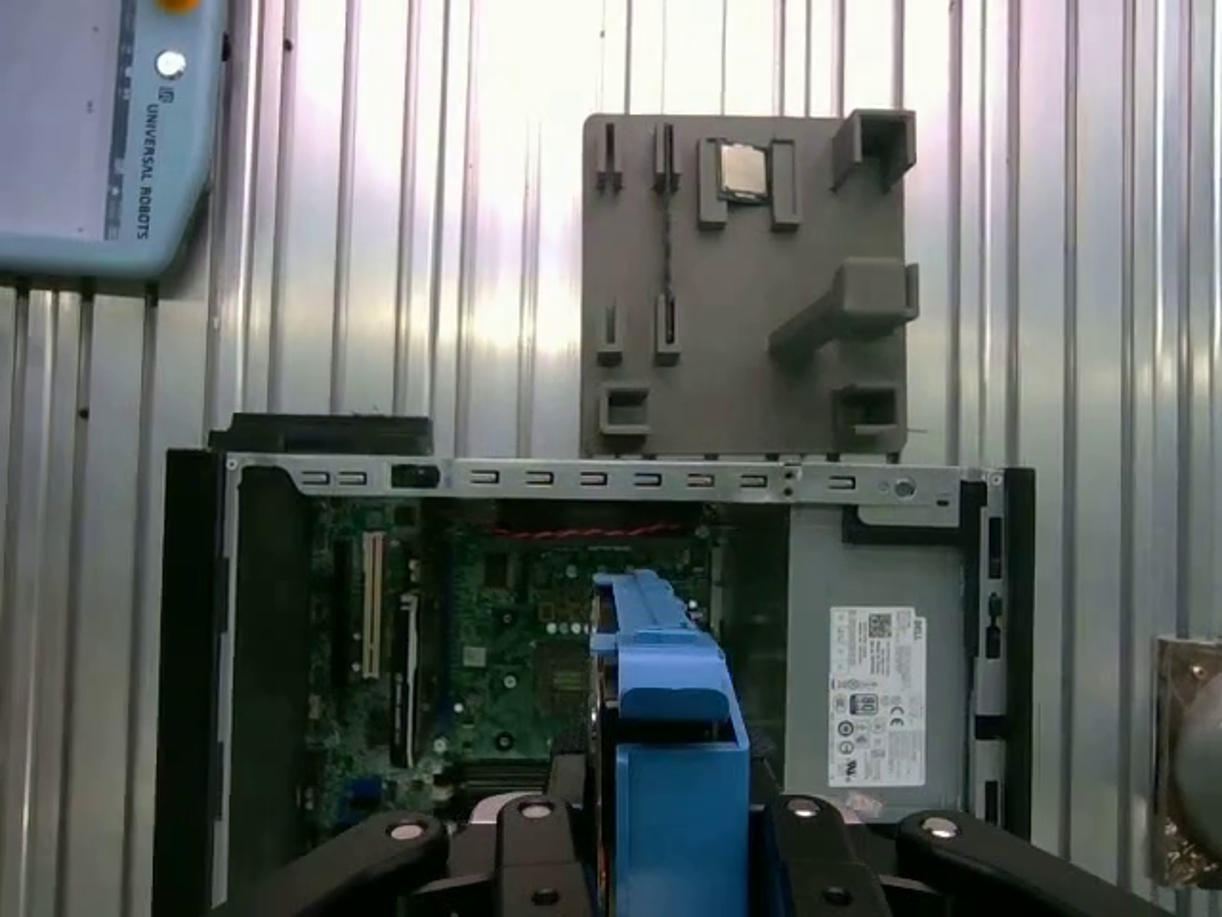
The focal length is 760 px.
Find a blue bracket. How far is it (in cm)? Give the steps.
Position in the image: (680, 788)
Edges: (615, 751), (744, 738)
Apparent size = √((744 − 615)² + (751 − 738)²) = 130 px
Actual size ≈ 2.1 cm
Depth = focal length × actual size / apparent size = 760 × 2.1 / 130 = 12.3 cm
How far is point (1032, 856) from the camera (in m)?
0.101
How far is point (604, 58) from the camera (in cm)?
49.5
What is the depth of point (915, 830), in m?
0.109
